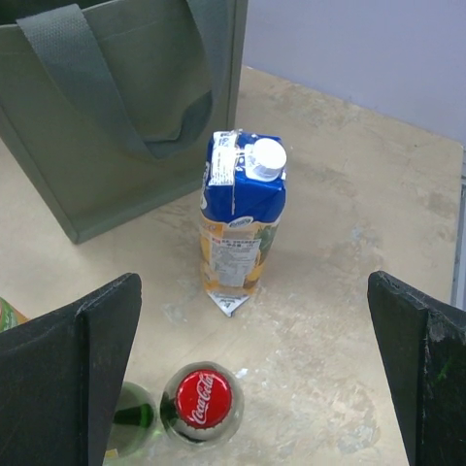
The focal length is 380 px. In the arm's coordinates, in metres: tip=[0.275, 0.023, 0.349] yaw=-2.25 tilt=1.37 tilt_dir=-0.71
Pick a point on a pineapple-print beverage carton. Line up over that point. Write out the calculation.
Pineapple-print beverage carton: at (243, 196)
Spot straight below the gripper: (218, 382)
Gap right in the image ≈ 0.006 m
Gap up in the image ≈ 0.114 m
Image right, in the arm's axes = (cos(yaw), sin(yaw)) = (cos(-2.25), sin(-2.25)) = (-0.628, -0.778)
Image up, in the arm's axes = (-sin(yaw), cos(yaw)) = (0.778, -0.628)
Move = gap right × image right + gap up × image up = 0.006 × (-0.628, -0.778) + 0.114 × (0.778, -0.628) = (0.085, -0.076) m
Goal = tip + move = (0.275, 0.023) + (0.085, -0.076) = (0.360, -0.053) m
Length of the move = √(0.085² + (-0.076)²) = 0.114 m
Lined up before the move (within 0.02 m)? 0.114 ≥ 0.02, so no
